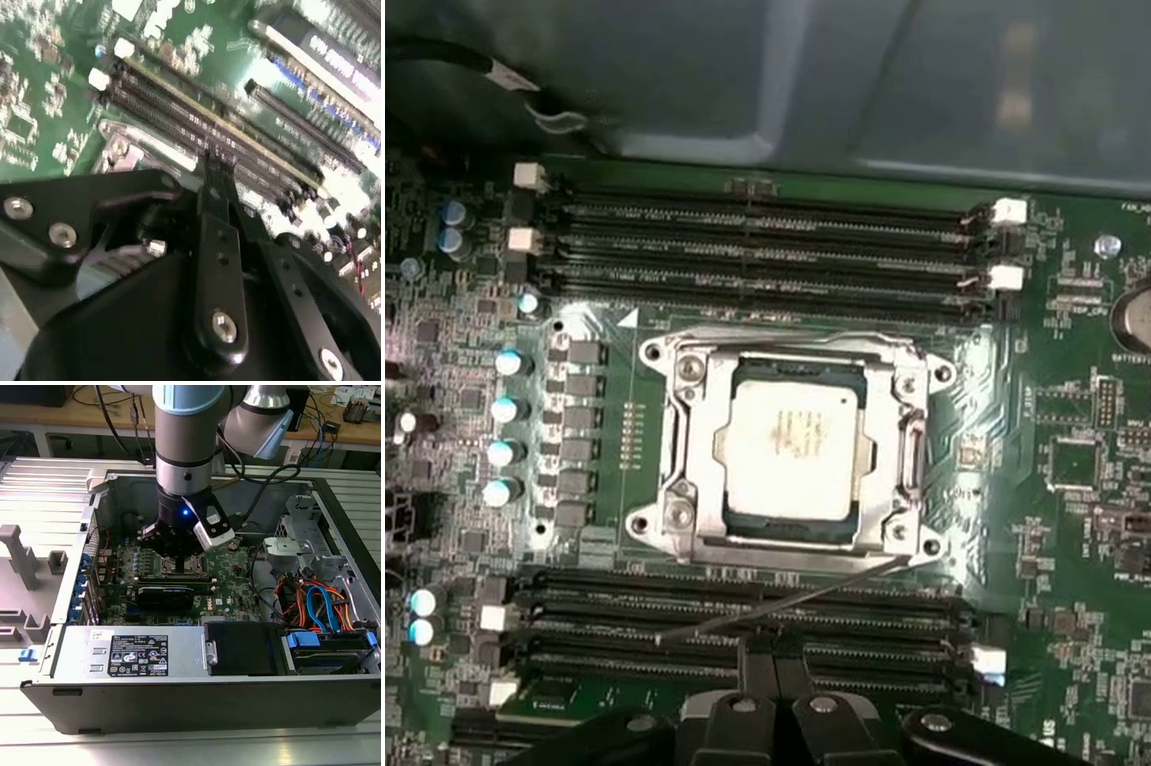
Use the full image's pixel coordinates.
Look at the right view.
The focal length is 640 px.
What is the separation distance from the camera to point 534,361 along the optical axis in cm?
20.2

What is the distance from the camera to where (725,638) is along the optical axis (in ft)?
0.645

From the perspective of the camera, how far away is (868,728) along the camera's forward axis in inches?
3.92

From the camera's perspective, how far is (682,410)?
19.9cm

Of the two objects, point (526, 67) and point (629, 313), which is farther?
point (629, 313)

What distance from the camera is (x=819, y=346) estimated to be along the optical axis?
0.677 feet

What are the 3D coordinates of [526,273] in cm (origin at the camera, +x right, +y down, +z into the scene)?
(-7.2, -3.3, 18.4)

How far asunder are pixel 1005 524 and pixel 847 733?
130 mm

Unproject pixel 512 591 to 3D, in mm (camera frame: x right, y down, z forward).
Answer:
(-76, 62, 182)

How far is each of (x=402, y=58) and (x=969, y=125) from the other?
0.482 feet

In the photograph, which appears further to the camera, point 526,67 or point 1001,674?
point 1001,674

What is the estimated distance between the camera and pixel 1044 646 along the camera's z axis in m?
0.208

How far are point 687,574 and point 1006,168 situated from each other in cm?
16.4

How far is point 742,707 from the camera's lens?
102 mm

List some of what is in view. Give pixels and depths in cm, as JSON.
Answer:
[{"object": "cpu cover", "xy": [913, 427], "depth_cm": 20.3}, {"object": "thin locking lever", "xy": [789, 600], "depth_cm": 19.9}]

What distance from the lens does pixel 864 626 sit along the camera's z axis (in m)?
0.201

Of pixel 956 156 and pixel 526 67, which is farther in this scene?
pixel 956 156

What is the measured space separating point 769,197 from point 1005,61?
3.16 inches
